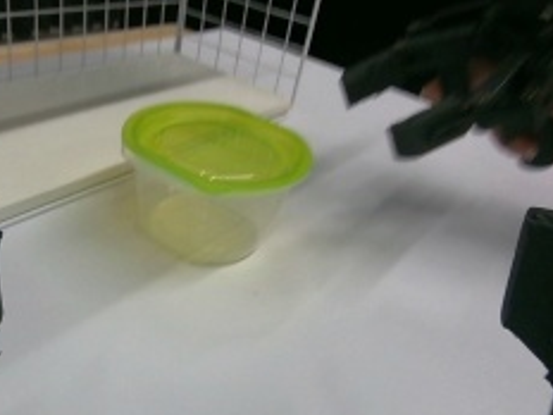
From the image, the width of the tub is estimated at 8.8 centimetres.
